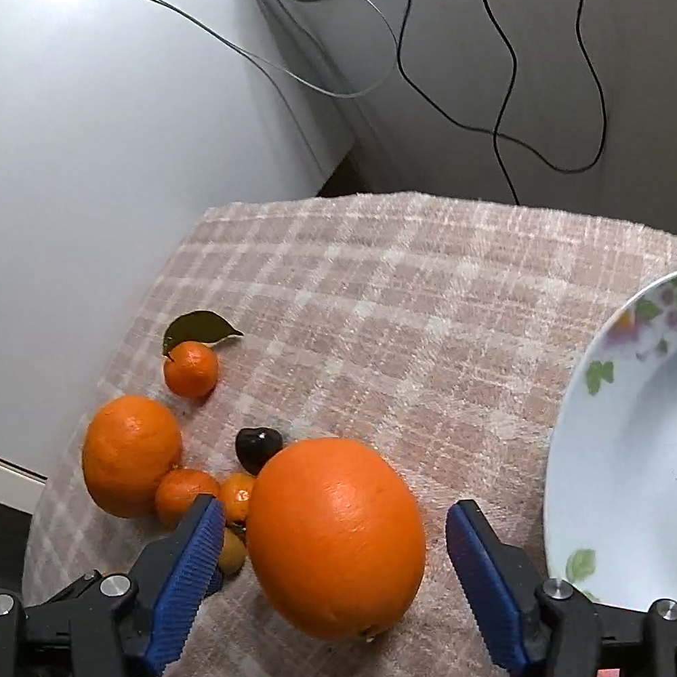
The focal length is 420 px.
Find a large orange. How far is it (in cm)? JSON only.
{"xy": [336, 537], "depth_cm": 11.8}
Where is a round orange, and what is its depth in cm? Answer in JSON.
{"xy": [133, 438], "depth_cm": 20.5}
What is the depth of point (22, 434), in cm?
33.5
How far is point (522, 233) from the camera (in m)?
0.200
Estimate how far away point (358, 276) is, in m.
0.245
